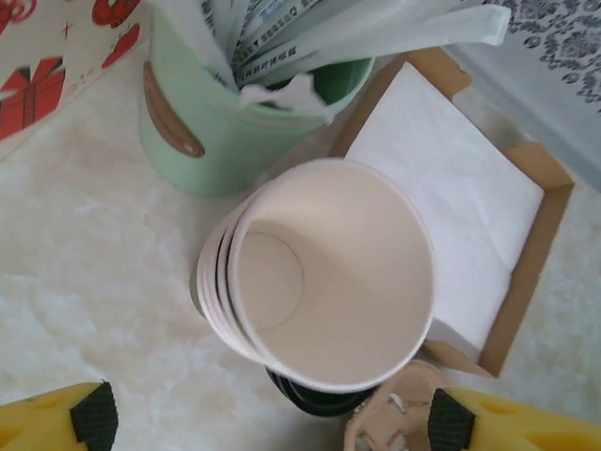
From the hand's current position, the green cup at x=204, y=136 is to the left.
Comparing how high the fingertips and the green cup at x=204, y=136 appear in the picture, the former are lower.
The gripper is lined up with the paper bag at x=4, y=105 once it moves 15.0 cm left and 4.7 cm up.
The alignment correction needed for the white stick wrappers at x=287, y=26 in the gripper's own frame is 0.7 cm right and 8.5 cm up.
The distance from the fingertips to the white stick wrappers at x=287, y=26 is 20.0 cm.
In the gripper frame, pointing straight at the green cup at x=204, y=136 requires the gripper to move up.
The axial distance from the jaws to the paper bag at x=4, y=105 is 17.1 cm.
